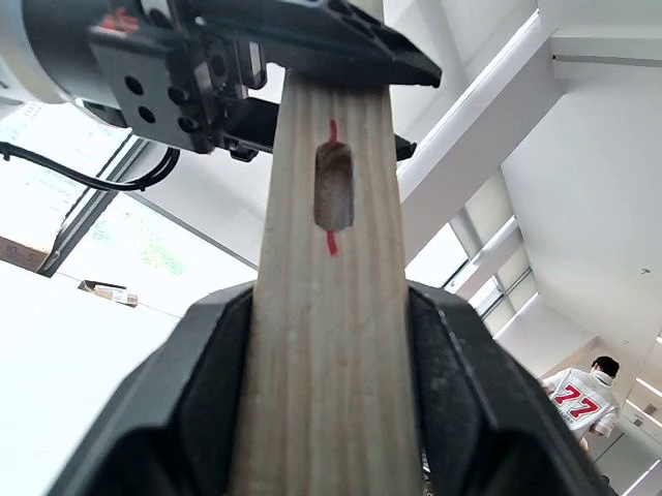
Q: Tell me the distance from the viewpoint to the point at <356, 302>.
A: I'd estimate 0.083m.
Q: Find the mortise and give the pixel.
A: <333, 196>
